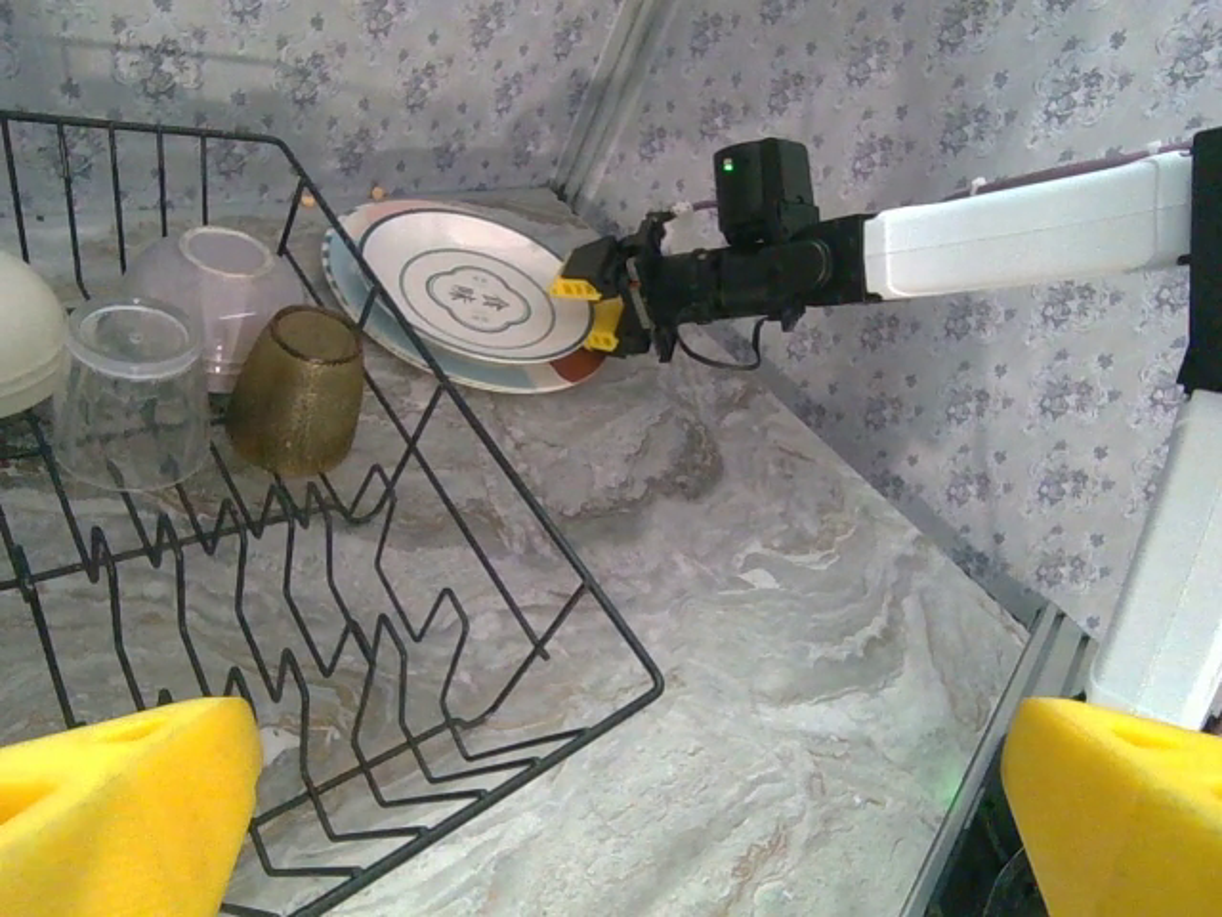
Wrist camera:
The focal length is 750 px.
Suppose the amber cup gets bumped leftward in the photo. Does that move it toward the centre?
No
Would a gripper entering from the right border of the photo reach the lavender bowl seen at (212, 277) sooner than one entering from the left border?
No
